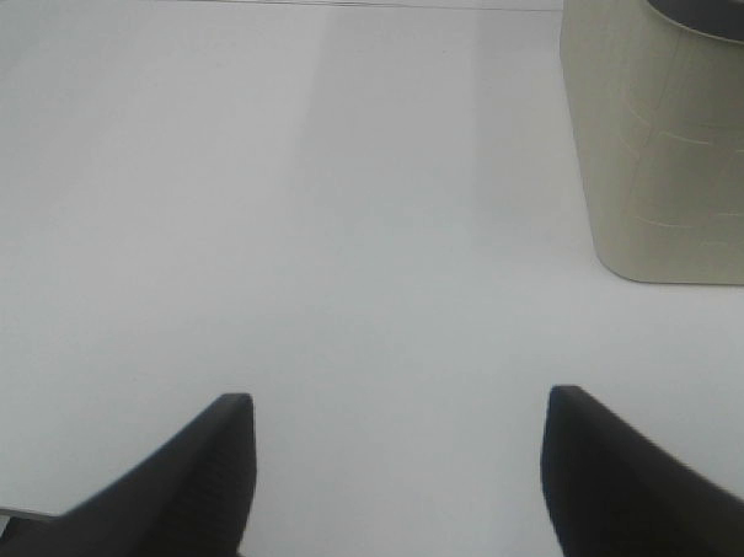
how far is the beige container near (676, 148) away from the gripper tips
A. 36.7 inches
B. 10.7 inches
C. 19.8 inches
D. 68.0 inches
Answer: B
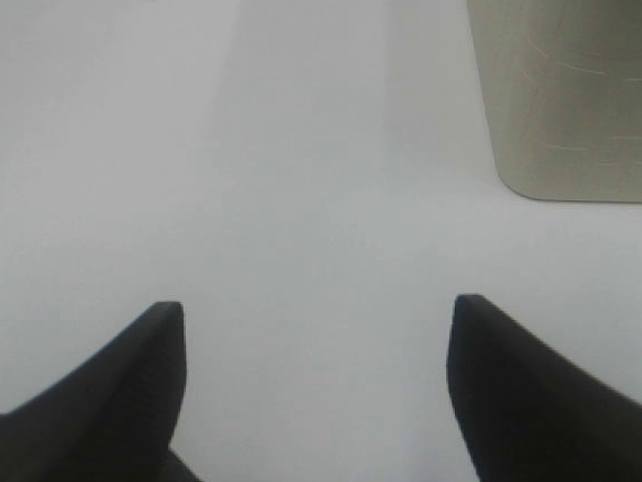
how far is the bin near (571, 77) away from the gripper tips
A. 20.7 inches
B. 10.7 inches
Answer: B
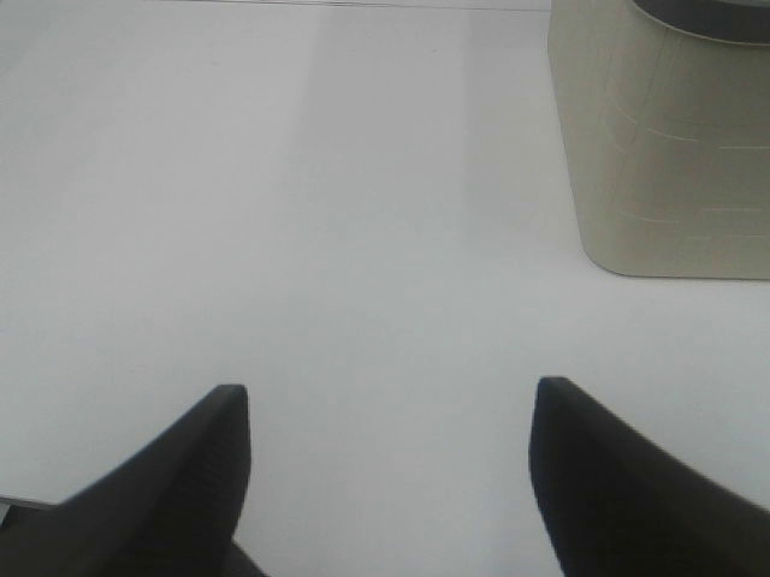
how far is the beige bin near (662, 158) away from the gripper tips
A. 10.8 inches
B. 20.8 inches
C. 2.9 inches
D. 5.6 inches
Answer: A
